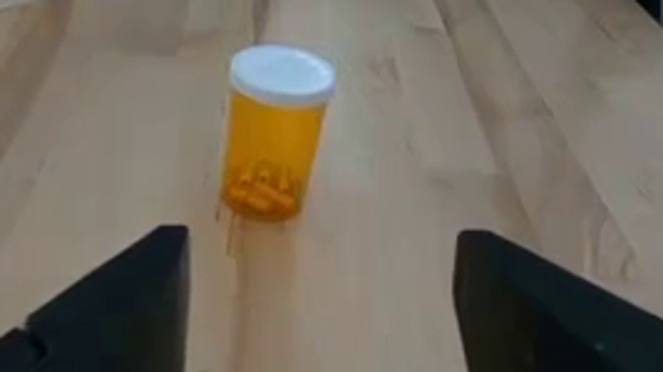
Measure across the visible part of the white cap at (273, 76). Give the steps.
Physical size ≈ 4.3 cm
Opposite edges: (232, 76), (333, 76)
Apparent size = 333 - 232 = 101 px
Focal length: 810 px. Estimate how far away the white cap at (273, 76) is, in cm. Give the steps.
Depth = focal length · physical size / apparent size = 810 · 4.3 / 101 = 34.5 cm
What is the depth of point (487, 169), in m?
0.420
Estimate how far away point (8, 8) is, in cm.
50.7
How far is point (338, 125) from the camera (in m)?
0.440
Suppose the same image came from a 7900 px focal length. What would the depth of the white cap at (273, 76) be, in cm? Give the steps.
Depth = focal length · physical size / apparent size = 7900 · 4.3 / 101 = 336.3 cm
